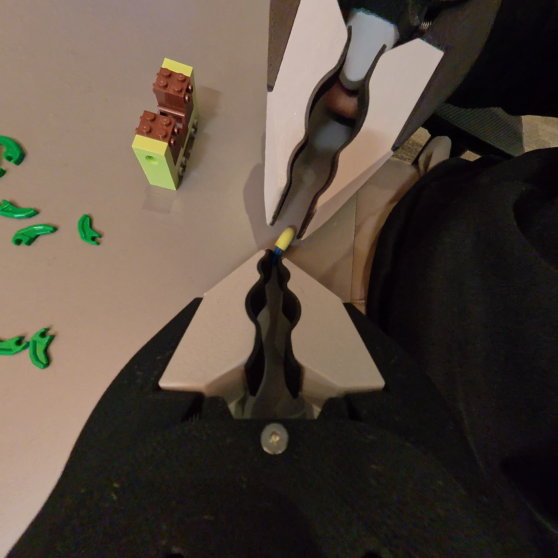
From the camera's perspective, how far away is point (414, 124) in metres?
0.11

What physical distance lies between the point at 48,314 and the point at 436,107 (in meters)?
0.22

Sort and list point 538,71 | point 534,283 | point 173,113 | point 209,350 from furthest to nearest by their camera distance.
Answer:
point 538,71 → point 173,113 → point 534,283 → point 209,350

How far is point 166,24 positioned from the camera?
18.2 cm

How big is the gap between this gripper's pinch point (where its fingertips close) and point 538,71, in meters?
0.25

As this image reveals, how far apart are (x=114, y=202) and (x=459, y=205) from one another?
0.693ft

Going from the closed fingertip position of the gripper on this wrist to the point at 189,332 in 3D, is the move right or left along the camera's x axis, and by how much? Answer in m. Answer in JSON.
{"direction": "left", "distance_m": 0.031}

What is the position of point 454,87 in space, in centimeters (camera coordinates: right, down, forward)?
(7.8, -8.6, 10.5)

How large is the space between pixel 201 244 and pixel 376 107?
118 mm

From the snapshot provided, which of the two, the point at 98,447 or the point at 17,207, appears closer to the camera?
the point at 98,447

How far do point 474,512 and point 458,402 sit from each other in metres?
0.10

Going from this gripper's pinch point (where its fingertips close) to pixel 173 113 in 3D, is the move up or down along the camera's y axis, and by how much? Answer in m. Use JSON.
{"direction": "up", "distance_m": 0.085}

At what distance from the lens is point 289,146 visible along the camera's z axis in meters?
0.12

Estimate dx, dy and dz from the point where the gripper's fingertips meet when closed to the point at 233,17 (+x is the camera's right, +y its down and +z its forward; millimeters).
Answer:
(-39, -208, 47)

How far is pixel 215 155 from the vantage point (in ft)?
0.54

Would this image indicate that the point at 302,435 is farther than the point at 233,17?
No

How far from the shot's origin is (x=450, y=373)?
12.2cm

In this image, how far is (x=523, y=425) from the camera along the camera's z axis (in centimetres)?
10.6

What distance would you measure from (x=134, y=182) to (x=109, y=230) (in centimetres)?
3.5

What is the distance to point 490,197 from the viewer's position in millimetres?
135

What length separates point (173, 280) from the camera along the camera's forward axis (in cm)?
14.0

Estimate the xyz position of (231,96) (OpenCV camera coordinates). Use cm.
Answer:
(-3.7, -14.1, 18.1)

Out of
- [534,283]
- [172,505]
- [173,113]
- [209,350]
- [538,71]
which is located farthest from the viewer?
[538,71]

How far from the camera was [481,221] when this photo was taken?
5.13 inches

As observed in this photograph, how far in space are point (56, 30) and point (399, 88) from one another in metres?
0.23

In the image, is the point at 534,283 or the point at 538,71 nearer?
the point at 534,283

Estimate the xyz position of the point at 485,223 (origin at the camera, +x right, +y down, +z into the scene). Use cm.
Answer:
(11.4, -3.1, 12.9)
